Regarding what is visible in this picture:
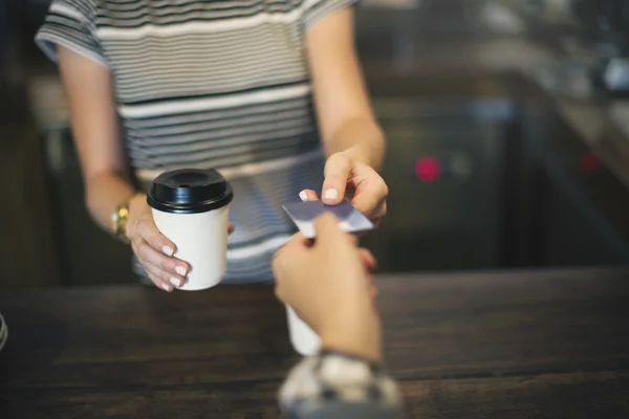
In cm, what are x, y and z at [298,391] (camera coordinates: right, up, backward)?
(-1, -12, -54)

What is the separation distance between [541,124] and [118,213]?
3.76 ft

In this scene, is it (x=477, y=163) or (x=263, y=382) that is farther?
(x=477, y=163)

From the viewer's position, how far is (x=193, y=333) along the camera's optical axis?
40.3 inches

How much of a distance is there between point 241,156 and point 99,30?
280mm

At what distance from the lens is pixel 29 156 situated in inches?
74.3

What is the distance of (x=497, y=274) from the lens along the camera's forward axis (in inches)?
45.1

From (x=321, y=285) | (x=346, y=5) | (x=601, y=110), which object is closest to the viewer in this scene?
(x=321, y=285)

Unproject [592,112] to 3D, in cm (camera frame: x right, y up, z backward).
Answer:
(61, 21, -175)

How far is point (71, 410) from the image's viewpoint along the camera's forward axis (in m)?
0.87

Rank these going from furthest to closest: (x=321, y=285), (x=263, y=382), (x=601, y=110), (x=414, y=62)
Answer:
(x=414, y=62) > (x=601, y=110) > (x=263, y=382) > (x=321, y=285)

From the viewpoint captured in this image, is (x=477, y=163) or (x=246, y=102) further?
(x=477, y=163)

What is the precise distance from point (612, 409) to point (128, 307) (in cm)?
63

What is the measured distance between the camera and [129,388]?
0.91 metres

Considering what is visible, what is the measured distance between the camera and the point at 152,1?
117cm

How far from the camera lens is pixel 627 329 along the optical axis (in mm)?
1001

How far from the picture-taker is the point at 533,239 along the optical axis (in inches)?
78.8

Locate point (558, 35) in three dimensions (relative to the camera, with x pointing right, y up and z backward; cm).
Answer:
(69, 49, -226)

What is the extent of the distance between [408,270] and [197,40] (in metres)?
1.10

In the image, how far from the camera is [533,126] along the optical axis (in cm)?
188

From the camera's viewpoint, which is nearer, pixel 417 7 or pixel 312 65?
pixel 312 65

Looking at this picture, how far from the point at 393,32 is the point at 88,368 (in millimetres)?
1523

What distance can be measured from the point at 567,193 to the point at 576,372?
2.93 ft
